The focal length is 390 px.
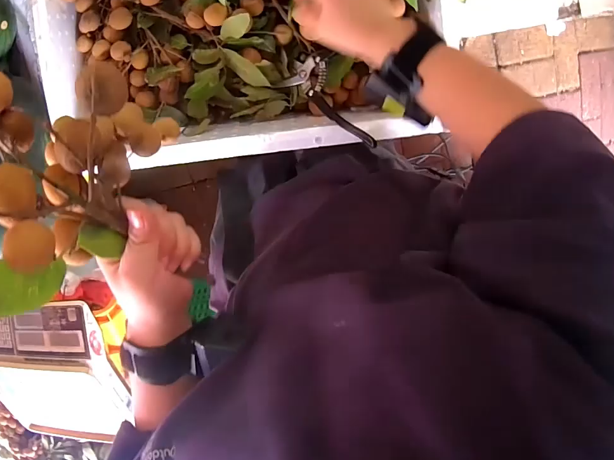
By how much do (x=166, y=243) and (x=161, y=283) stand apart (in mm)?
25

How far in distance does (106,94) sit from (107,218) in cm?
6.9

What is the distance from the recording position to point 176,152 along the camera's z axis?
0.422 m

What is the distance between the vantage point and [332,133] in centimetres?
44.4

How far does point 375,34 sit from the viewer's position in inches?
10.70

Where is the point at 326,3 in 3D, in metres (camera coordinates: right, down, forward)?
(0.020, -0.184, 0.281)

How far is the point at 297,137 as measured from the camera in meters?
0.441

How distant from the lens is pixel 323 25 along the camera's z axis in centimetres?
29.2

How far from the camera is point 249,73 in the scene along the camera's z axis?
432mm

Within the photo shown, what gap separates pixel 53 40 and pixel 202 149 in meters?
0.238

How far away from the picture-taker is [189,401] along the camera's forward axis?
212 mm

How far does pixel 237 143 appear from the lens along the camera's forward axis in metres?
0.428

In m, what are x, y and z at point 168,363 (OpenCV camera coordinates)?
(-0.093, 0.095, 0.248)

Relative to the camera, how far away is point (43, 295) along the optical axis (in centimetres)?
15.7

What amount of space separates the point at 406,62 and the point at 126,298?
25.1 cm

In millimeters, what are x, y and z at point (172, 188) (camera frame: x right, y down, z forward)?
(-360, -108, 998)
